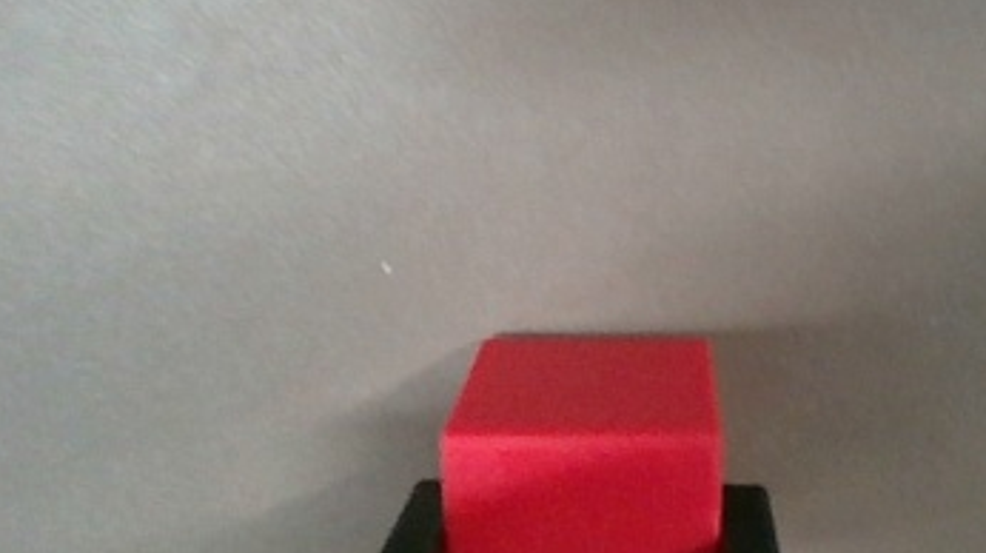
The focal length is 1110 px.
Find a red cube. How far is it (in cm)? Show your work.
Pixel: (582, 494)
Edges: (443, 508), (722, 508)
Size in pixels = 722 − 443 = 279 px
Actual size ≈ 3.5 cm
Distance = focal length × actual size ÷ size in pixels = 1110 × 3.5 ÷ 279 = 13.9 cm
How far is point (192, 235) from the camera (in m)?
0.169
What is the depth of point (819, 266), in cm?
17.0
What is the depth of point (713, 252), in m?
0.170
